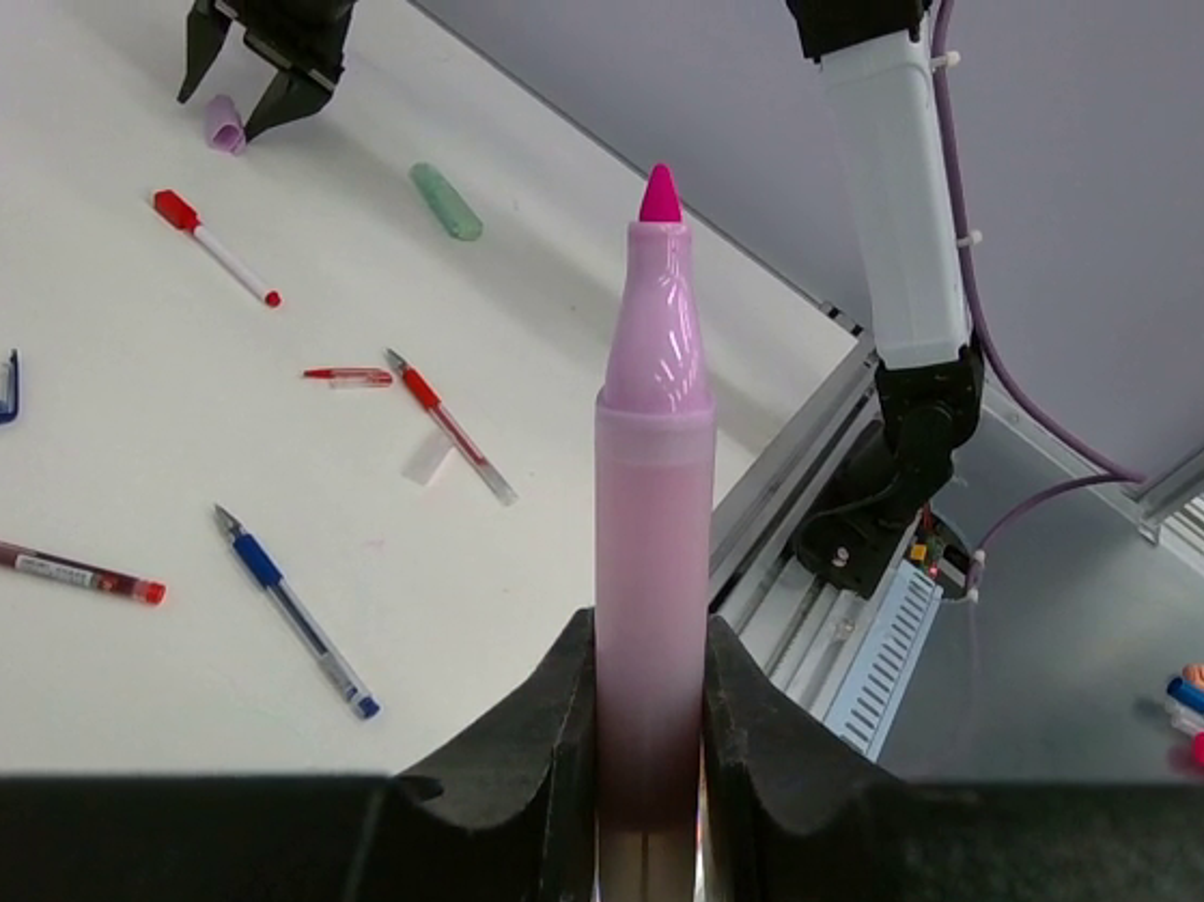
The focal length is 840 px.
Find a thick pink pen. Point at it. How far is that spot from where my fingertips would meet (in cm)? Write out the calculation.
Where the fingertips would meet: at (658, 633), depth ≈ 14.9 cm
Thick pink pen: at (653, 425), depth ≈ 9.5 cm
Ahead = object depth − fingertip depth = 9.5 − 14.9 = -5.4 cm
Right of the fingertips ≈ 0.0 cm
Down from the fingertips ≈ -3.1 cm
Distance = √(ahead² + right² + down²) = √((-5.4)² + 0.0² + (-3.1)²) = 6.2 cm
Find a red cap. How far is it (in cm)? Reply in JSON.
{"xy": [171, 205], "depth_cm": 52.7}
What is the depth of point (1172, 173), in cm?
70.0
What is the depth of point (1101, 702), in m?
0.63
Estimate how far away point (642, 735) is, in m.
0.11
